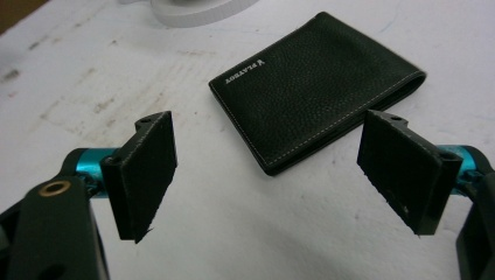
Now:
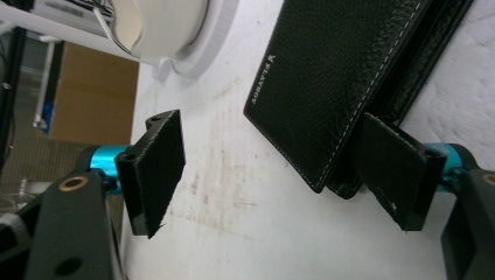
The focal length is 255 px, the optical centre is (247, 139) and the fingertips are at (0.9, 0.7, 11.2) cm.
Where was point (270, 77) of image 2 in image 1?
[252, 73]
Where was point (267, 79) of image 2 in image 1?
[249, 74]
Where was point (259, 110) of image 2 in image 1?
[230, 89]
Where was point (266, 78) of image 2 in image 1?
[249, 72]
